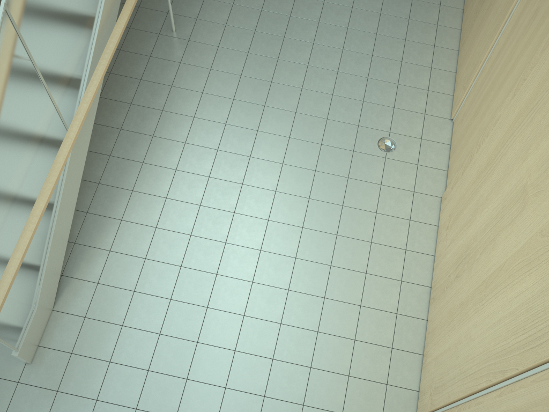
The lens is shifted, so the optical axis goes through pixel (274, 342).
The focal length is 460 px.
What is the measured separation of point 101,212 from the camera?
4137 millimetres

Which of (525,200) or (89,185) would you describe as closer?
(525,200)

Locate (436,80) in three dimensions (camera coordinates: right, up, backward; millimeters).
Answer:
(1718, 2771, -4826)

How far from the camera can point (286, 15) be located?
16.4 feet

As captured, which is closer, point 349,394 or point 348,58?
point 349,394

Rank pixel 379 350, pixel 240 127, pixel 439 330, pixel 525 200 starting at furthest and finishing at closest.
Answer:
pixel 240 127, pixel 379 350, pixel 439 330, pixel 525 200

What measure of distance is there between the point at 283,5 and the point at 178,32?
123 cm

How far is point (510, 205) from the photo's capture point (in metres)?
2.80

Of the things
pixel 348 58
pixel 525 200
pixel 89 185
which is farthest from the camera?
pixel 348 58

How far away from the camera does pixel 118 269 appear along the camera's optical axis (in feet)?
13.0

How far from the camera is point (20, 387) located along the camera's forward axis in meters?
3.62

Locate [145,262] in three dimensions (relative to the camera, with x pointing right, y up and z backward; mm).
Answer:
(-1140, 707, -4009)

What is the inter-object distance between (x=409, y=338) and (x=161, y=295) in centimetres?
216

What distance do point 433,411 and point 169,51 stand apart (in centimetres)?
445

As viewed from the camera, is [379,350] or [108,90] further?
[108,90]

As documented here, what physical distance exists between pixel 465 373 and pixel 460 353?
0.20 meters

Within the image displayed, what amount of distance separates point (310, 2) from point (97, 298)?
13.4 feet

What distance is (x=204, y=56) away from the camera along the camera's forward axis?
15.7ft

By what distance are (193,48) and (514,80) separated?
324cm

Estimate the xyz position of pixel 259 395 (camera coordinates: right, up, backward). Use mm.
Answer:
(-124, -431, -3692)

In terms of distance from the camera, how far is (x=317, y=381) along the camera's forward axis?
375 centimetres

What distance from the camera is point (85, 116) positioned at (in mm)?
3430

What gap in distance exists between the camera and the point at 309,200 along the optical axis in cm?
429
